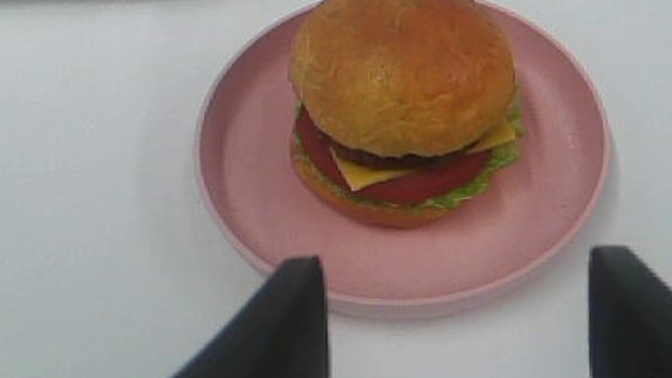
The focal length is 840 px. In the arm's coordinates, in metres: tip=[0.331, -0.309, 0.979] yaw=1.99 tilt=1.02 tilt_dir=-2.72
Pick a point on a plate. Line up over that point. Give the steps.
Plate: pixel (558, 179)
Where the gripper would land: below the image
Error right in the image ≈ 0.064 m
Error up in the image ≈ 0.183 m
Image right, in the arm's axes = (cos(yaw), sin(yaw)) = (cos(1.99), sin(1.99)) = (-0.407, 0.913)
Image up, in the arm's axes = (-sin(yaw), cos(yaw)) = (-0.913, -0.407)
Move = error right × image right + error up × image up = 0.064 × (-0.407, 0.913) + 0.183 × (-0.913, -0.407) = (-0.193, -0.016) m
New position = tip + move = (0.331, -0.309) + (-0.193, -0.016) = (0.138, -0.325) m
Length of the move = √((-0.193)² + (-0.016)²) = 0.194 m
Already lined up (within 0.02 m)? 0.194 ≥ 0.02, so no
